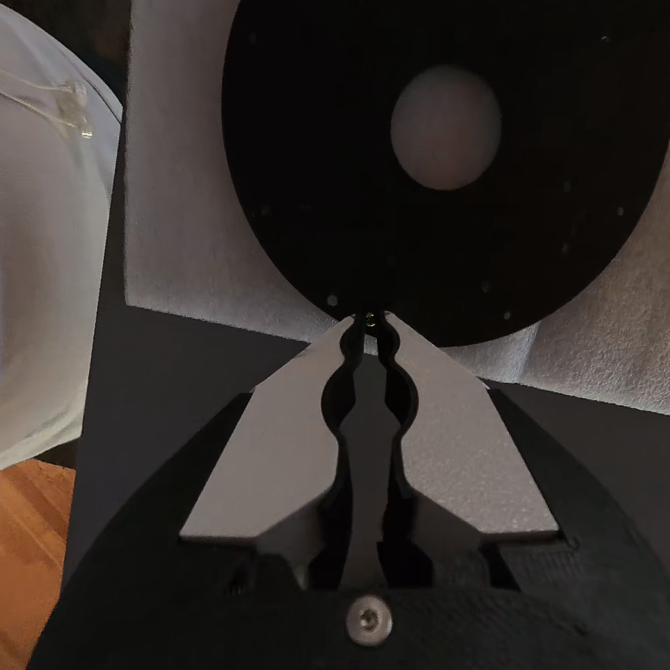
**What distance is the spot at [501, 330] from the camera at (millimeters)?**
152

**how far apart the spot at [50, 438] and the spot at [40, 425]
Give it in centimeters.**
3

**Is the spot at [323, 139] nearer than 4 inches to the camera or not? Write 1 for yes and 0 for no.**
0

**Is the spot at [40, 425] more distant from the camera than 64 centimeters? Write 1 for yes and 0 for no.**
0

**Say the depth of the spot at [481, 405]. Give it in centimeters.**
9

